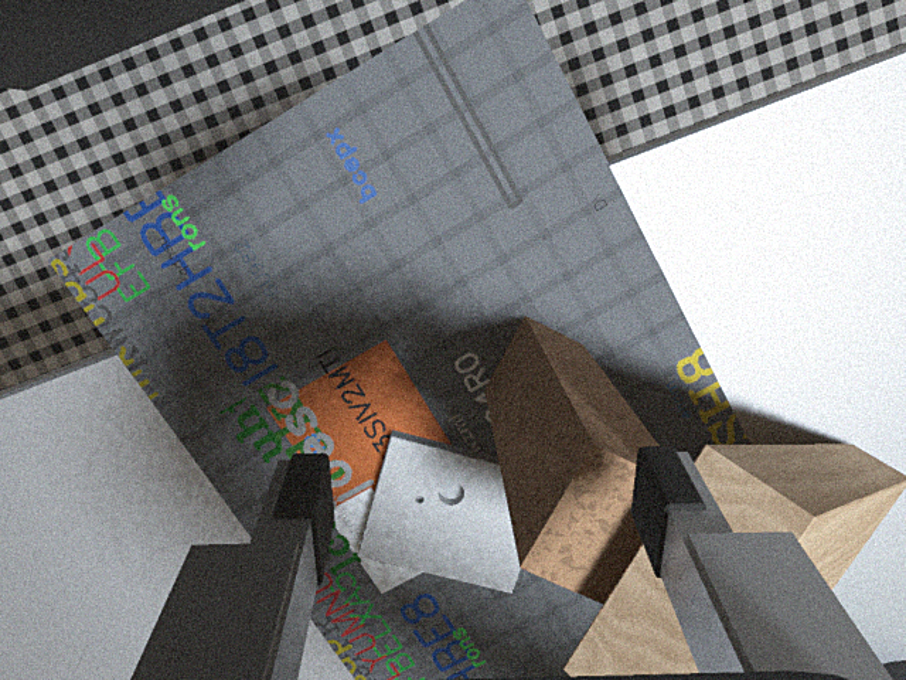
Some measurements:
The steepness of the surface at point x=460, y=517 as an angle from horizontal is 0°.
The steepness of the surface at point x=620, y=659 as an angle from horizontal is 44°.
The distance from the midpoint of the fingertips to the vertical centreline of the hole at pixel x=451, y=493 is 10.2 centimeters.
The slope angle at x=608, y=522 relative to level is 0°.
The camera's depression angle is 75°.
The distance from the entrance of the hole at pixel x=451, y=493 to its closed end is 0.8 centimeters.
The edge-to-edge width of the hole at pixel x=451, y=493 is 1.4 centimeters.
